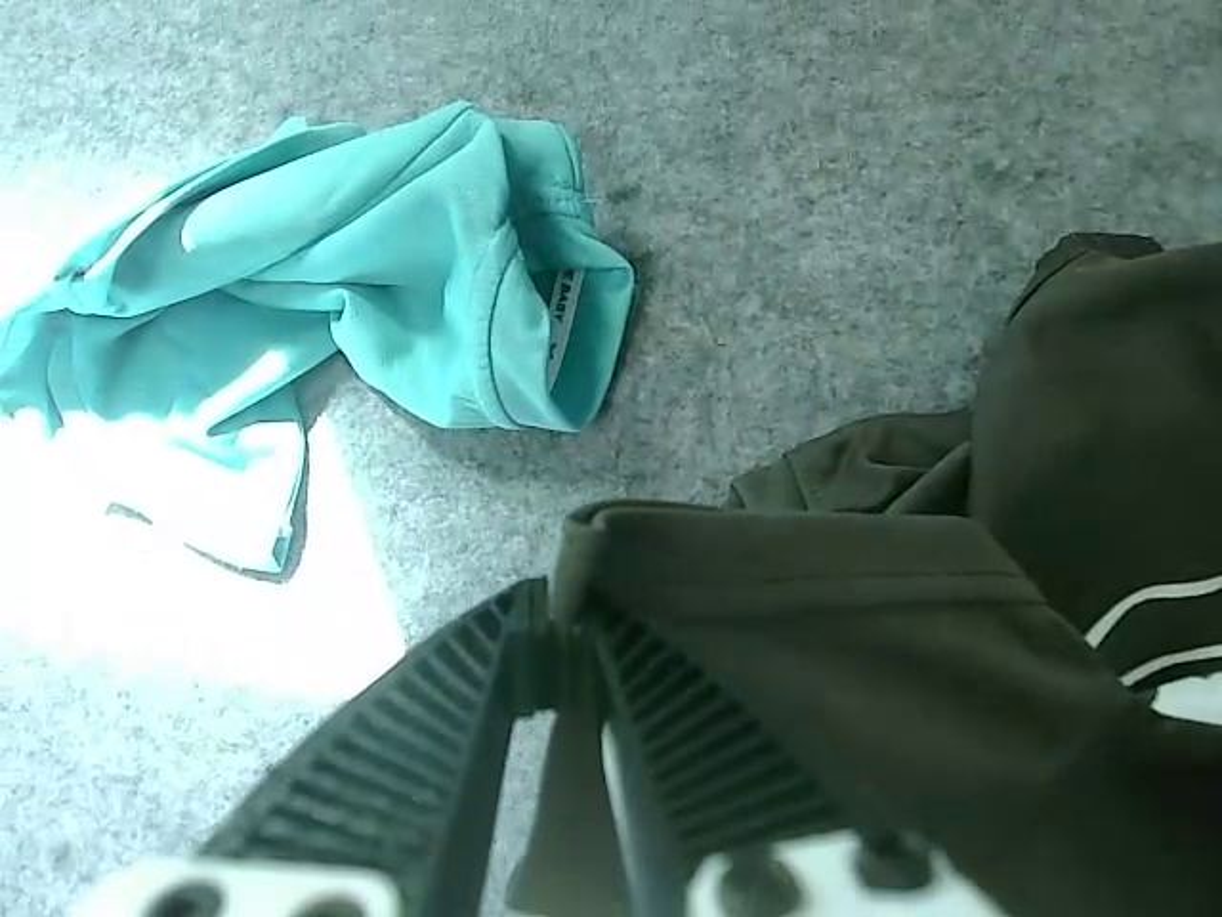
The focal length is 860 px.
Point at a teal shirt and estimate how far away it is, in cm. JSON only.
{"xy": [426, 249], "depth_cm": 25.4}
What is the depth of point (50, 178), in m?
0.356
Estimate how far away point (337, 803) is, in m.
0.086
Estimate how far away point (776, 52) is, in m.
0.299
